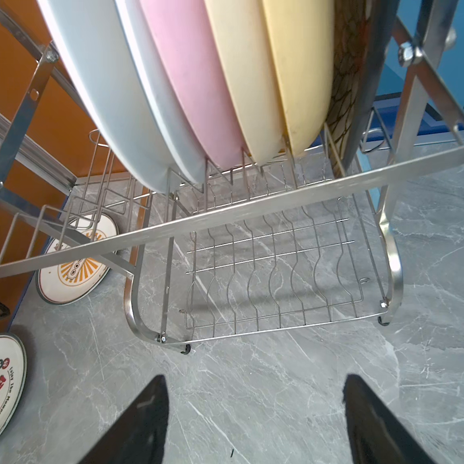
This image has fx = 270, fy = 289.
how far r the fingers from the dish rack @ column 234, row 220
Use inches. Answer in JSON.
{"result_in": 2.8}
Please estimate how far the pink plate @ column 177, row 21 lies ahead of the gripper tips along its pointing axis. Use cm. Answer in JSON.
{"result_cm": 5.2}
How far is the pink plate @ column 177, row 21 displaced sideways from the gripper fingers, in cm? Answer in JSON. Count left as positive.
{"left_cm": 2.5}
